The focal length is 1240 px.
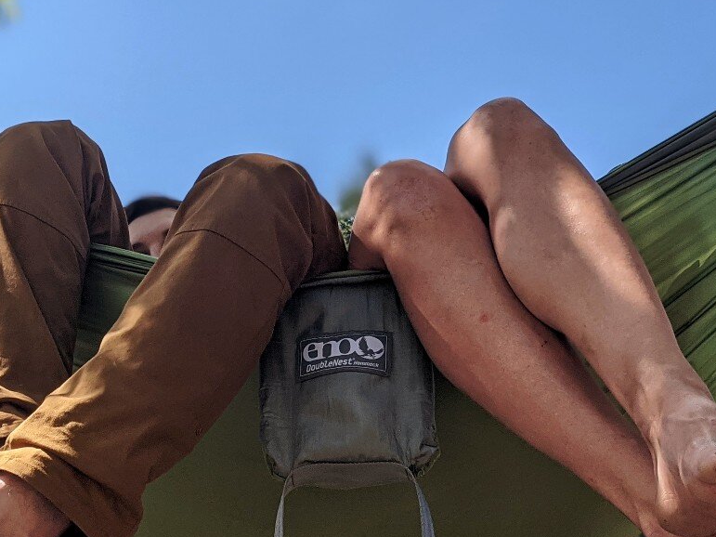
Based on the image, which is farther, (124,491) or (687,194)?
(687,194)

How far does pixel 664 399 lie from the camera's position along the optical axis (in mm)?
1278

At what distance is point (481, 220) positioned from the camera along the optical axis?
1546mm

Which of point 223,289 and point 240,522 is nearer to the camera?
point 223,289

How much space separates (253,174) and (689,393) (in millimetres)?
565

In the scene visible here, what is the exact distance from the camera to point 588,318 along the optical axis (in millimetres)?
1377

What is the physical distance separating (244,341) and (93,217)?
0.43 meters

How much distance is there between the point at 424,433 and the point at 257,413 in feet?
0.76

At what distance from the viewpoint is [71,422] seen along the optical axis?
1.20m

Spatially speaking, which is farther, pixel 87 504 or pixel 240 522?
pixel 240 522

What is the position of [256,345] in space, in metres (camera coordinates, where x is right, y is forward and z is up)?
(-0.12, 1.41, -0.09)

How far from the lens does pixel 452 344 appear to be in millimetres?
1491

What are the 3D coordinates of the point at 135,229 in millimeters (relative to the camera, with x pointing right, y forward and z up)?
(-383, 2109, 66)

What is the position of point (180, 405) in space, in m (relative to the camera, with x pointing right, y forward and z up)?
(-0.19, 1.29, -0.14)

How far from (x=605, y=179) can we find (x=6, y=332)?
78 centimetres

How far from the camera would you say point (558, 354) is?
1448 millimetres

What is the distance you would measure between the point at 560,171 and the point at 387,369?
319 mm

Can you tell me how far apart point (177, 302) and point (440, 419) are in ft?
1.43

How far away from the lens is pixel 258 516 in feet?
5.44

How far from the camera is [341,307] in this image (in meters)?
1.57

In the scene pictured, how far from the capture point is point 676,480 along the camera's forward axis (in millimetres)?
1231
